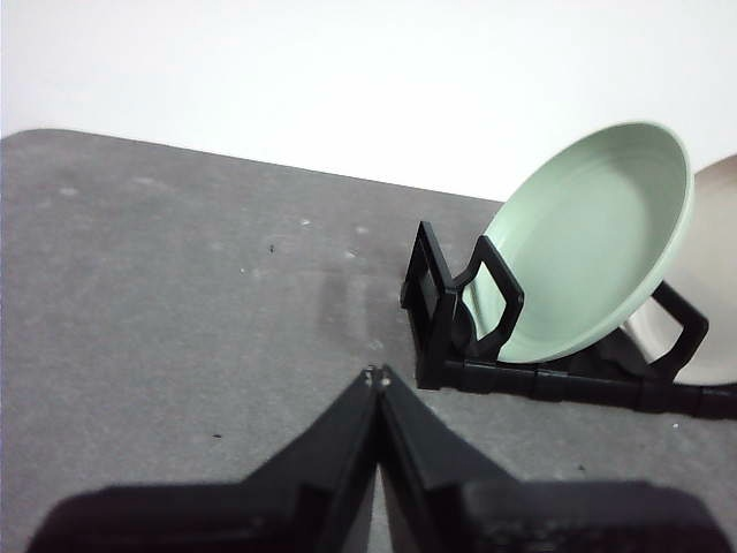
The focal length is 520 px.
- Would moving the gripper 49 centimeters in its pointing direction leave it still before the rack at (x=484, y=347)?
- No
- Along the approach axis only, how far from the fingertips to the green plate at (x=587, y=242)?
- Roughly 25.8 centimeters
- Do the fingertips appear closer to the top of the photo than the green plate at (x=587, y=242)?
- No
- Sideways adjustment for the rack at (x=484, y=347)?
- Right 7.6 centimeters
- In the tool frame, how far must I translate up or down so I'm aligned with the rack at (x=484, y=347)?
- Down 10.5 centimeters
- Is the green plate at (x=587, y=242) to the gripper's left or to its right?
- Right
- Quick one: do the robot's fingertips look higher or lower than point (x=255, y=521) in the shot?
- Higher
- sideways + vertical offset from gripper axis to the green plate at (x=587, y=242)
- Right 15.6 centimeters, down 4.0 centimeters
